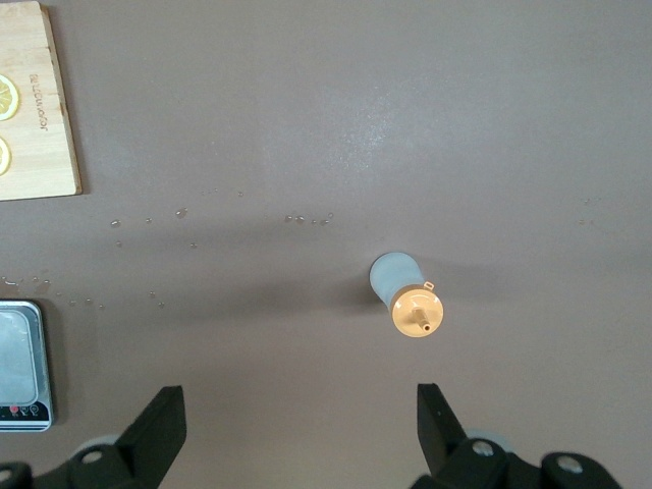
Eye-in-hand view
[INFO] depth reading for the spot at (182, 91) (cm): 52.0
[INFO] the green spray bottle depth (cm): green spray bottle not visible
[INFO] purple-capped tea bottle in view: no
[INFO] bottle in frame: yes
